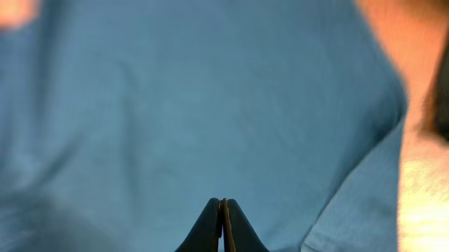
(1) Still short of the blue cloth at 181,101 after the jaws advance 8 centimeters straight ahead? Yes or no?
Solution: yes
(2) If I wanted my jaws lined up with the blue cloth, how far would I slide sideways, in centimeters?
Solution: 5.0 left
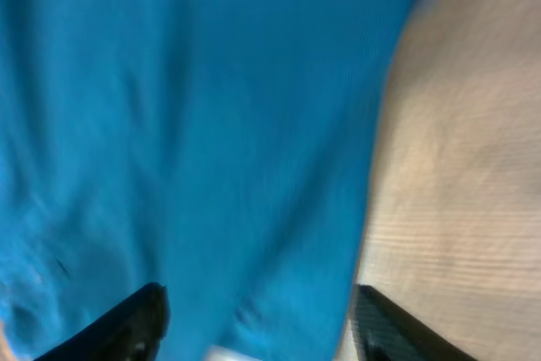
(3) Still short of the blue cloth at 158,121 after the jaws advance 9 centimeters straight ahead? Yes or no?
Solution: yes
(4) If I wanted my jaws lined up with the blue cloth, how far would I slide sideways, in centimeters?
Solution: 7.1 left
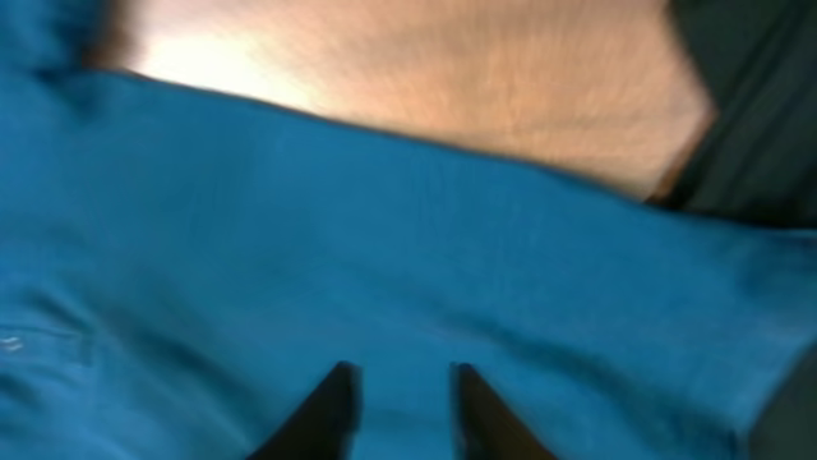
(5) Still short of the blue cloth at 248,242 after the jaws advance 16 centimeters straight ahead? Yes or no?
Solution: yes
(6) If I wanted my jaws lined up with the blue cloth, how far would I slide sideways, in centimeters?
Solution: 11.8 left
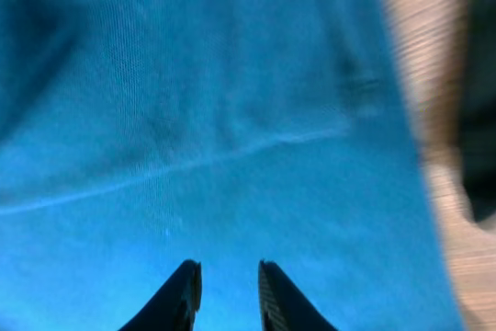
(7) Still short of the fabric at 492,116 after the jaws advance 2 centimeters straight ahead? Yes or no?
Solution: yes
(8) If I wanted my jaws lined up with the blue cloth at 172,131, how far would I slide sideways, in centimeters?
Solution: 2.8 left
